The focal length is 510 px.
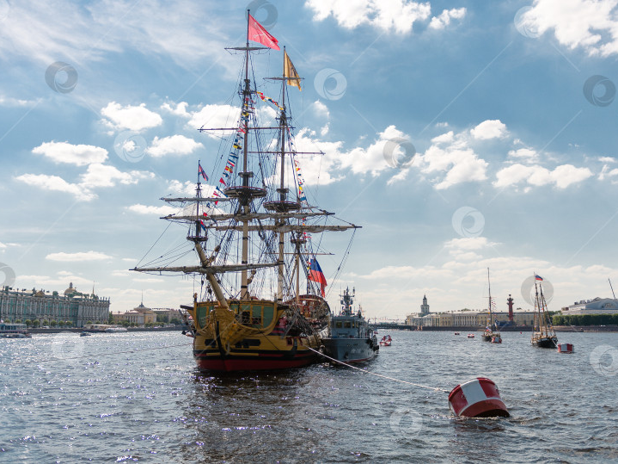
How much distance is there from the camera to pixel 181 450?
17870mm

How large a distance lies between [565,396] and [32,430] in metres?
28.7

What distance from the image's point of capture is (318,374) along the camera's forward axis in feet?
138

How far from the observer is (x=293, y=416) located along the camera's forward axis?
23.8m

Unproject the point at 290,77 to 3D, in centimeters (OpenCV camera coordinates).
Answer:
(-202, -1734, 5682)

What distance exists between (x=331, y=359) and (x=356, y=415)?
2328 cm

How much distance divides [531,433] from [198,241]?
88.3ft

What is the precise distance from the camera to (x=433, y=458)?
17042 millimetres

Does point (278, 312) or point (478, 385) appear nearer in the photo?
point (478, 385)

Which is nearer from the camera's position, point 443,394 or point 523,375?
point 443,394

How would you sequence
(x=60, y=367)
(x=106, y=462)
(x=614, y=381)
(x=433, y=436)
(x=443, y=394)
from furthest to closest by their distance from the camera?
(x=60, y=367), (x=614, y=381), (x=443, y=394), (x=433, y=436), (x=106, y=462)

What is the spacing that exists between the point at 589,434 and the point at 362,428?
9.27m

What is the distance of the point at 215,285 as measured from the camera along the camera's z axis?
39.9m

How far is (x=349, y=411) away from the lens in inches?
998

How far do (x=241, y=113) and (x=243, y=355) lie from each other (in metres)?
24.3

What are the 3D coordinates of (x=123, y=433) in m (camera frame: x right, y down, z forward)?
(-7.55, 8.19, 20.73)

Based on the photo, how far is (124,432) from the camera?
20890mm

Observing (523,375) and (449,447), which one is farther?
(523,375)

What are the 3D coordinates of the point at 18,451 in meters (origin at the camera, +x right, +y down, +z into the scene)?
(-10.31, 7.78, 18.14)

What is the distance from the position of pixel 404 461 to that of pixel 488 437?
180 inches

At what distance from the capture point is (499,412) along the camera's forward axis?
22799 millimetres

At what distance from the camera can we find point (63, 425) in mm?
22426

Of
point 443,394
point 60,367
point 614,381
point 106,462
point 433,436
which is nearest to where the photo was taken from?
point 106,462
